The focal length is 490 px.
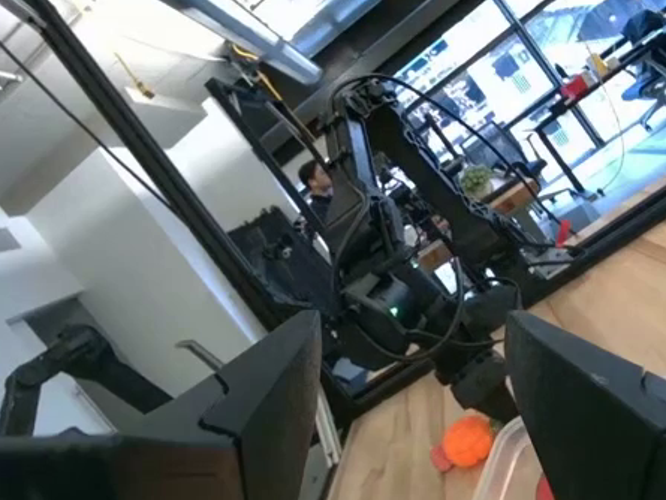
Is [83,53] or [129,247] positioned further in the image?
[129,247]

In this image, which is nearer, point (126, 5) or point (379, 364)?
point (379, 364)

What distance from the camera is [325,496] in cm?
65.9

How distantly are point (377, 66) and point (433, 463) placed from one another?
4124 millimetres

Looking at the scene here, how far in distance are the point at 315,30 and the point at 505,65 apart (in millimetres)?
1595

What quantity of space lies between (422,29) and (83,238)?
125.14 inches

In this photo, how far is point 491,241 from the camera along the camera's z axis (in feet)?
2.275

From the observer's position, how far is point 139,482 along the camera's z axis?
0.037m

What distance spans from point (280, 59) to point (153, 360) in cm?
241.2

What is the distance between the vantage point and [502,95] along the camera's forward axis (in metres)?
3.983

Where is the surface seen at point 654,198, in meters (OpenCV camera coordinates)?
(0.490, -0.079, 0.698)

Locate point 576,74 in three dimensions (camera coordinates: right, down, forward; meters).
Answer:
(1.935, -1.397, 3.694)

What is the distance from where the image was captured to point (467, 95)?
4.063 meters

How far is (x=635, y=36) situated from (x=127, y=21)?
12.080 ft

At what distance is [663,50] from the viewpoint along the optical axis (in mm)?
3553

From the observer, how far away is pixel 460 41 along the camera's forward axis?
13.151 ft

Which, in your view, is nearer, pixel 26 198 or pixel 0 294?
pixel 0 294

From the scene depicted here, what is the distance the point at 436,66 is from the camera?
4.093 meters

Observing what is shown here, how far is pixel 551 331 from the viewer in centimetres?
9.0

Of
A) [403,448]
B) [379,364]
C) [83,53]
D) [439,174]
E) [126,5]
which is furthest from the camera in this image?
[126,5]

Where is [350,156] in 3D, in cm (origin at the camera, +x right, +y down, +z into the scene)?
(2.1, -10.2, 53.3)

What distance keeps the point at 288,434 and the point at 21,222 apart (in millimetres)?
4482

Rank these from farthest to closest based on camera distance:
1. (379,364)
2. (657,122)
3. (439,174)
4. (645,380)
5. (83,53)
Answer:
(657,122) → (83,53) → (439,174) → (379,364) → (645,380)
